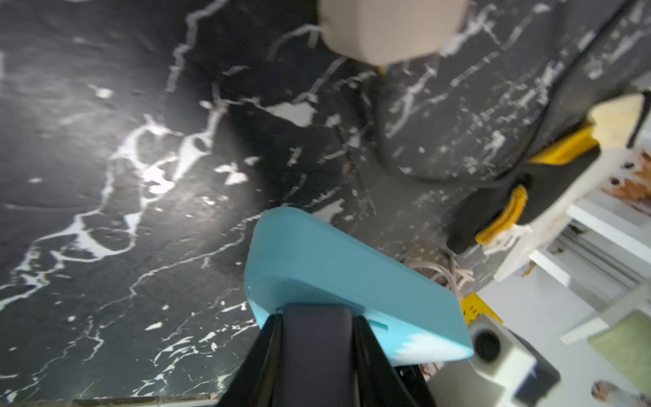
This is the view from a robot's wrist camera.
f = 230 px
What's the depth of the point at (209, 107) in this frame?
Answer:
Roughly 9.3 centimetres.
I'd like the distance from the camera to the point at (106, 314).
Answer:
Roughly 13.2 centimetres.
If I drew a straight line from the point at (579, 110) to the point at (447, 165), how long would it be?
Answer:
Roughly 17.9 centimetres.
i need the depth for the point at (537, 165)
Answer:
Roughly 24.1 centimetres.
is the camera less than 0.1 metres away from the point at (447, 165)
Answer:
No.
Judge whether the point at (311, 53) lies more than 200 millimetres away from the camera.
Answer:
No.
